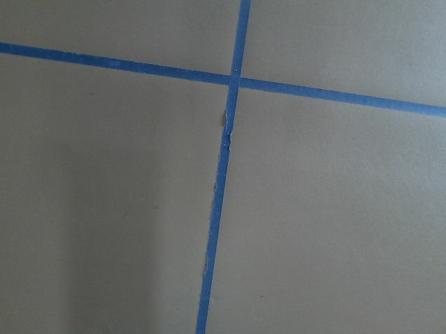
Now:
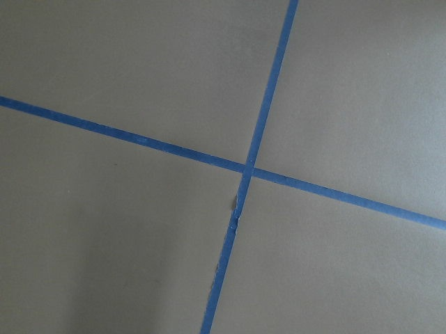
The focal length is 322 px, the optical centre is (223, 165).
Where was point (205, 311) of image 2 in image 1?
[209, 230]
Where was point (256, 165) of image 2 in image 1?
[242, 75]
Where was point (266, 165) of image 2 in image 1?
[253, 73]
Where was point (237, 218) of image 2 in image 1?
[229, 134]
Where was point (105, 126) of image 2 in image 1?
[72, 54]
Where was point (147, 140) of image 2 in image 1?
[120, 63]
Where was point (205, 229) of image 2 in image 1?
[197, 150]
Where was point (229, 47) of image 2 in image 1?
out of view
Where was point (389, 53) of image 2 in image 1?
out of view
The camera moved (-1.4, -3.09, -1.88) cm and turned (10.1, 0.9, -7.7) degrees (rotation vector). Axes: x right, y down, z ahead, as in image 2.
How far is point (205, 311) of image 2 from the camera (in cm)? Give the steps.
Match in image 1: (209, 230)
Lens distortion: small
With the camera's turn undone = (209, 230) rotated by (-10.1, -0.9, 7.7) degrees = (190, 289)
Shift in y = 289 − 311 = -22 px
Pixels from centre = 289 − 165 = 124 px
Depth = (focal length × move down − pixels from centre × move ahead) / shift = (322 × (-3.09) − 124 × (-1.88)) / (-22) = (-994.98 − (-233.12)) / (-22) = -761.86 / (-22) = 34.6 cm
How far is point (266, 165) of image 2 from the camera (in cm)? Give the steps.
Match in image 1: (253, 73)
Lens distortion: small
With the camera's turn undone = (253, 73) rotated by (-10.1, -0.9, 7.7) degrees = (255, 136)
Shift in y = 136 − 165 = -29 px
Pixels from centre = 136 − 165 = -29 px
Depth = (focal length × move down − pixels from centre × move ahead) / shift = (322 × (-3.09) − (-29) × (-1.88)) / (-29) = (-994.98 − 54.52) / (-29) = -1049.5 / (-29) = 36.2 cm
